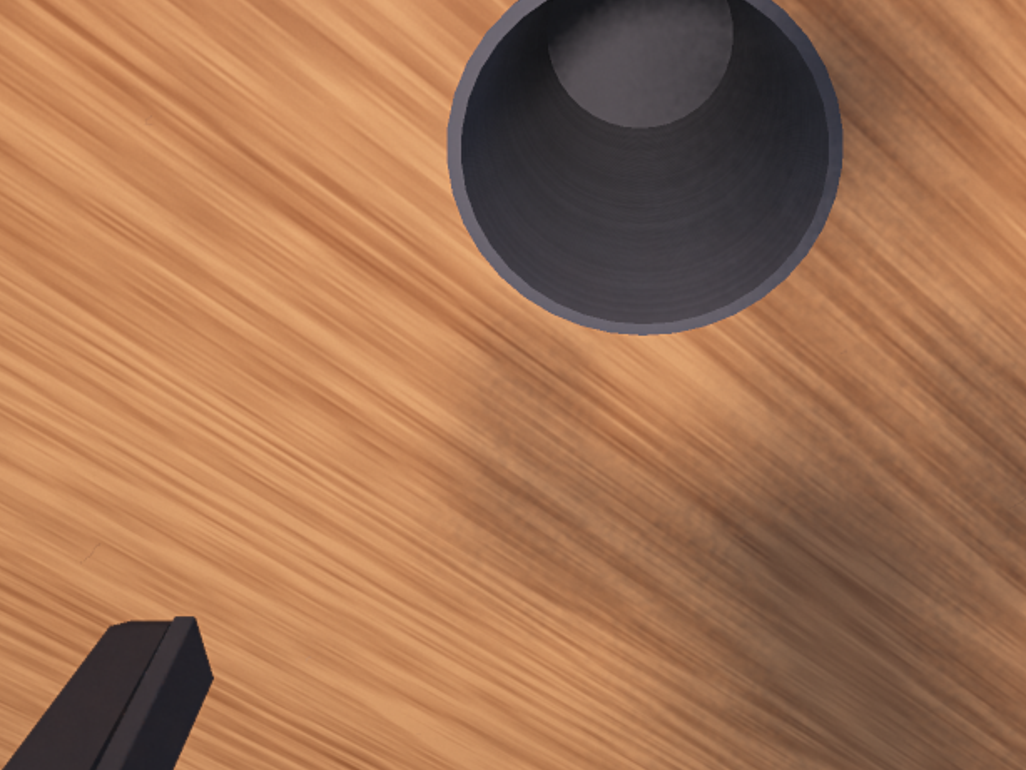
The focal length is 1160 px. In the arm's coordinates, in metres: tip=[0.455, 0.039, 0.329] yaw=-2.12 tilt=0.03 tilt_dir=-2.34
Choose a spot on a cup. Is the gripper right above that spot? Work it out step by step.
Cup: pixel (644, 152)
Where the gripper would land: (641, 37)
Offset right in the image ≈ 0.000 m
Offset up in the image ≈ -0.028 m
Image right, in the arm's axes = (cos(yaw), sin(yaw)) = (cos(-2.12), sin(-2.12)) = (-0.522, -0.853)
Image up, in the arm's axes = (-sin(yaw), cos(yaw)) = (0.853, -0.522)
Move = offset right · image right + offset up · image up = 0.000 · (-0.522, -0.853) + (-0.028) · (0.853, -0.522) = (-0.024, 0.015) m
Target = tip + move = (0.455, 0.039) + (-0.024, 0.015) = (0.431, 0.054) m
Distance to move = √((-0.024)² + 0.015²) = 0.028 m
Lined up (within 0.02 m)? 0.028 ≥ 0.02, so no
